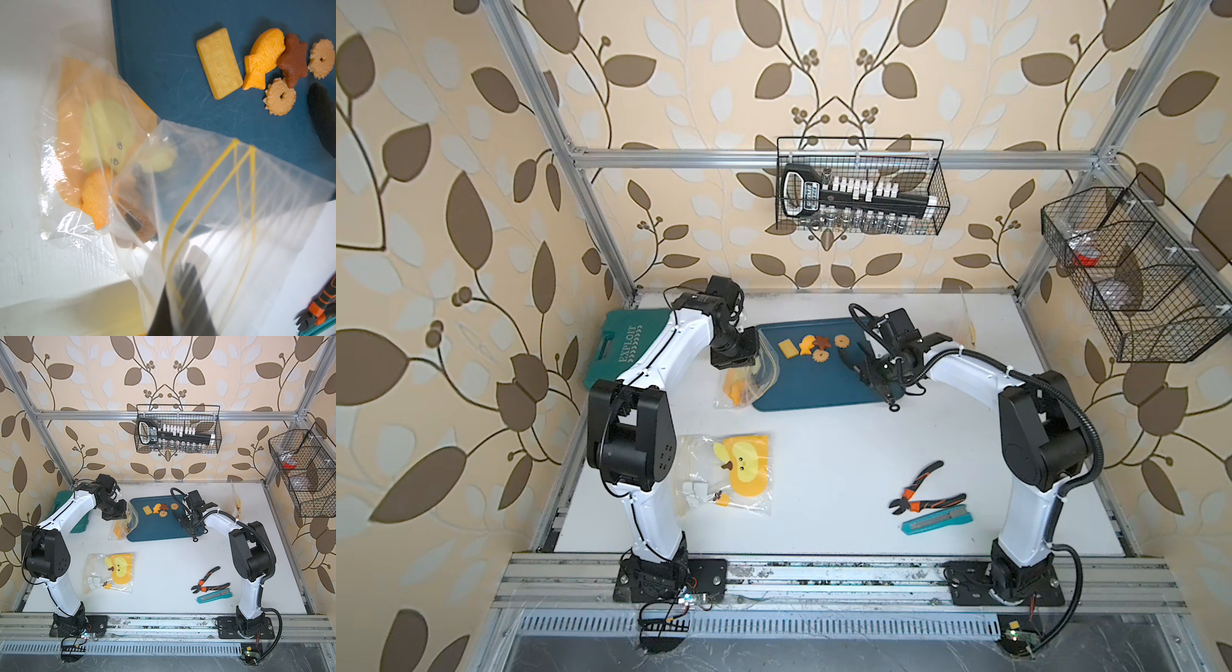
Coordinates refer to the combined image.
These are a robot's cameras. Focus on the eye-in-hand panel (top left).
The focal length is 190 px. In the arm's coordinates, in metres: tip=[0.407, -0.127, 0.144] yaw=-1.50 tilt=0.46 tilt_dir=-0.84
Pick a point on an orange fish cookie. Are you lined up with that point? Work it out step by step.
Orange fish cookie: pixel (94, 198)
Where the gripper would land: (143, 194)
Error right in the picture ≈ -0.047 m
Error up in the picture ≈ 0.009 m, ignoring height (the point only appears below the landing spot because of the viewpoint)
Picture right, in the arm's axes = (cos(yaw), sin(yaw)) = (cos(-1.50), sin(-1.50)) = (0.071, -0.997)
Picture up, in the arm's axes = (-sin(yaw), cos(yaw)) = (0.997, 0.071)
Move = error right × picture right + error up × picture up = -0.047 × (0.071, -0.997) + 0.009 × (0.997, 0.071) = (0.006, 0.047) m
New position = tip + move = (0.407, -0.127) + (0.006, 0.047) = (0.413, -0.080) m
Length of the move = √(0.006² + 0.047²) = 0.047 m
Lined up (within 0.02 m)? 0.047 ≥ 0.02, so no
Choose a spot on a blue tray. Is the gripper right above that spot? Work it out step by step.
Blue tray: pixel (163, 57)
Where the gripper would land: (143, 194)
Error right in the picture ≈ 0.023 m
Error up in the picture ≈ 0.130 m
Picture right, in the arm's axes = (cos(yaw), sin(yaw)) = (cos(-1.50), sin(-1.50)) = (0.071, -0.997)
Picture up, in the arm's axes = (-sin(yaw), cos(yaw)) = (0.997, 0.071)
Move = error right × picture right + error up × picture up = 0.023 × (0.071, -0.997) + 0.130 × (0.997, 0.071) = (0.131, -0.014) m
New position = tip + move = (0.407, -0.127) + (0.131, -0.014) = (0.538, -0.141) m
Length of the move = √(0.131² + (-0.014)²) = 0.132 m
Lined up (within 0.02 m)? 0.132 ≥ 0.02, so no
